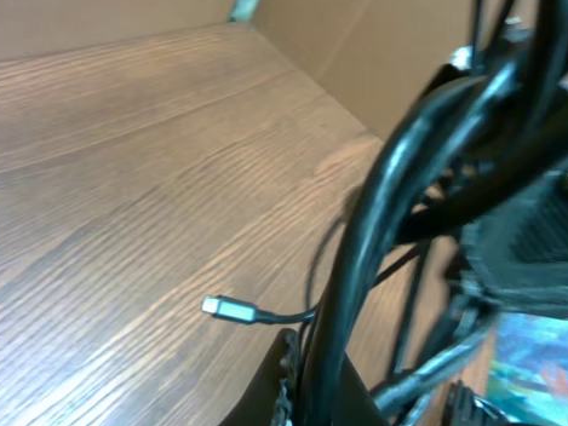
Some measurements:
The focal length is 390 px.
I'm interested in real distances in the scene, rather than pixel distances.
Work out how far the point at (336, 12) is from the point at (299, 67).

roughly 14.4 cm

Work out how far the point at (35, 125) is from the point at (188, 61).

roughly 30.0 cm

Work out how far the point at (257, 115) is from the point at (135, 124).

roughly 21.9 cm

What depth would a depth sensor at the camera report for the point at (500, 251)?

Looks like 12.4 cm.

